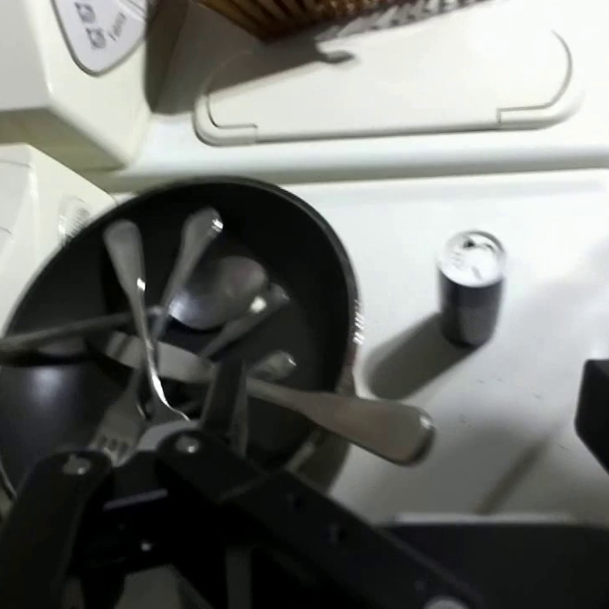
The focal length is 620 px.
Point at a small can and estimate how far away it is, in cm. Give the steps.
Location: (471, 292)
Endpoints: (441, 289), (503, 289)
Apparent size = 503 - 441 = 62 px
Real size: about 3.5 cm
Depth = focal length * real size / apparent size = 620 * 3.5 / 62 = 35.0 cm
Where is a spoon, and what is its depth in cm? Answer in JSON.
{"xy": [217, 292], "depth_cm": 34.4}
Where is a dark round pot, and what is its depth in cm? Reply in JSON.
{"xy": [307, 255], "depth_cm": 32.6}
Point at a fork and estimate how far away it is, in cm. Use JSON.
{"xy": [118, 431], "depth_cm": 32.5}
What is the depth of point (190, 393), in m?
0.321
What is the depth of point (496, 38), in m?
0.532
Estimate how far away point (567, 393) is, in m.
0.392
